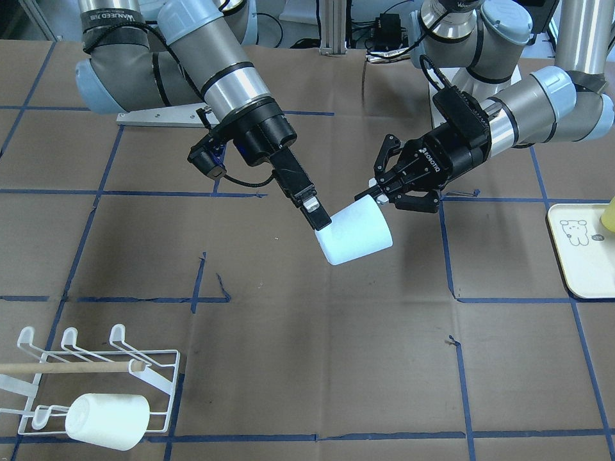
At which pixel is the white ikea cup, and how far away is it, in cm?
(118, 422), 60.7 cm
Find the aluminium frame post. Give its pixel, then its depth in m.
(333, 11), 1.091 m
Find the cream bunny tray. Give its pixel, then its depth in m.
(594, 259), 0.919 m
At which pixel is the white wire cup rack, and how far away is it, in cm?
(49, 384), 74.9 cm
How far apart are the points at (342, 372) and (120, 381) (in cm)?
38.1
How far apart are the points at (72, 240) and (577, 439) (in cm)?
101.0
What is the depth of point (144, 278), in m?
0.860
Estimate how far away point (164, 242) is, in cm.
90.0
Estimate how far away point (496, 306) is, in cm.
86.4
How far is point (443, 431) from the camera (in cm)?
74.5
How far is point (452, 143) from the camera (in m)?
0.585
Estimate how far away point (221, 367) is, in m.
0.781
